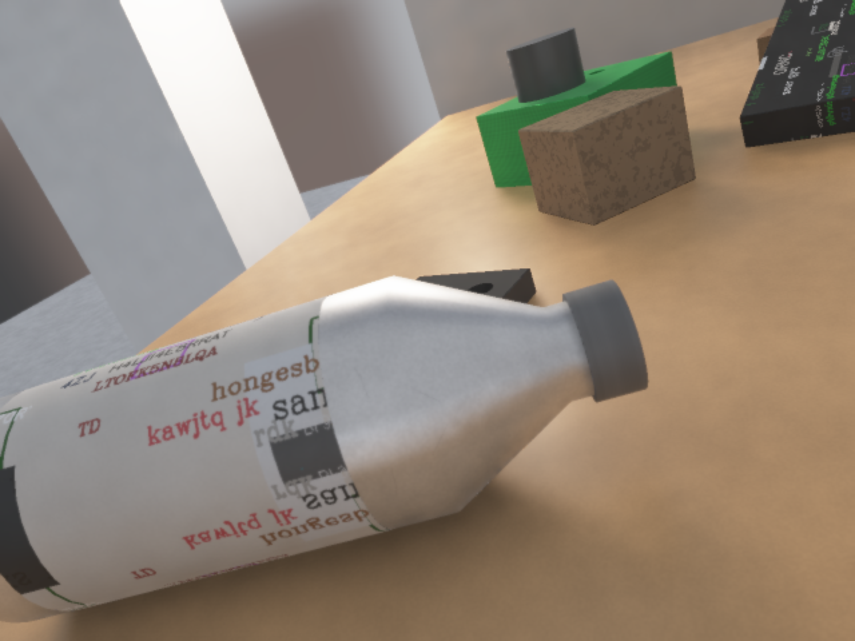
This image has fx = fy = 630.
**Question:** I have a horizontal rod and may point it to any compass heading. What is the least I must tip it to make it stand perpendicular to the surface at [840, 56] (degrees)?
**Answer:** Roughly 75 degrees.

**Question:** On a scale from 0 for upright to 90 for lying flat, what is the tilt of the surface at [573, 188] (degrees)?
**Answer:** Roughly 0 degrees.

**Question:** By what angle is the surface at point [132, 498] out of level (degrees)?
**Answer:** Roughly 72 degrees.

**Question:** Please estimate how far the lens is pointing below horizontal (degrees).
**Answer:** Roughly 23 degrees.

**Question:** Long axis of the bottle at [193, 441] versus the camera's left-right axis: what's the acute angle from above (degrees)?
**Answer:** Roughly 0 degrees.

